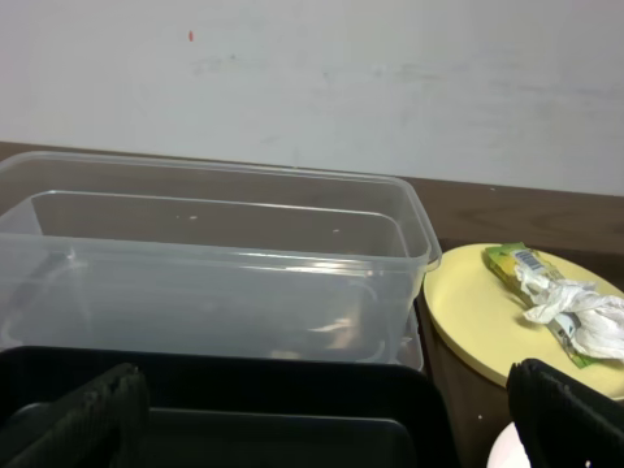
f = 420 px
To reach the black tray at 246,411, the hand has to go left.
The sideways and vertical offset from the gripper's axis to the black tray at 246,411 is 5.0 centimetres to the left and 14.5 centimetres down.
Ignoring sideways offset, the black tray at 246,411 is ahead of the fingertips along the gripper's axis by 11.9 centimetres.
